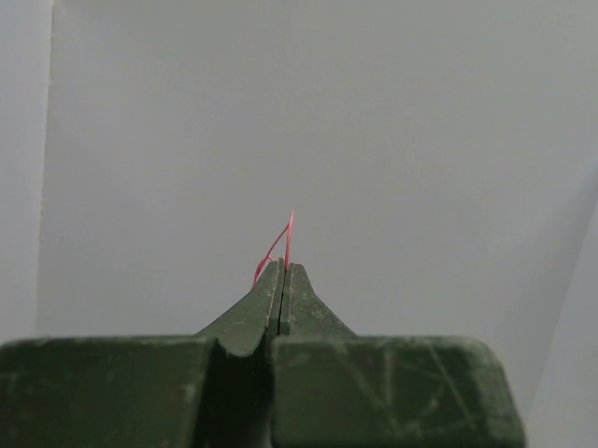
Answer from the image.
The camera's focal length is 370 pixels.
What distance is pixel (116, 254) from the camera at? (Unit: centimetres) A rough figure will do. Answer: Roughly 66 centimetres from the viewpoint.
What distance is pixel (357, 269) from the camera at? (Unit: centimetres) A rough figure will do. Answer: Roughly 75 centimetres from the viewpoint.
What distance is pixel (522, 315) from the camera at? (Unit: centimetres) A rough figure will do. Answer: Roughly 86 centimetres from the viewpoint.
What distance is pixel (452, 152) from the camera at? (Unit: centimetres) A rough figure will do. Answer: Roughly 70 centimetres from the viewpoint.
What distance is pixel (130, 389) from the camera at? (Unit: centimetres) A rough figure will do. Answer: Roughly 3 centimetres from the viewpoint.
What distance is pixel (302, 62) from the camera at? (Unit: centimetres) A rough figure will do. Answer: Roughly 59 centimetres from the viewpoint.
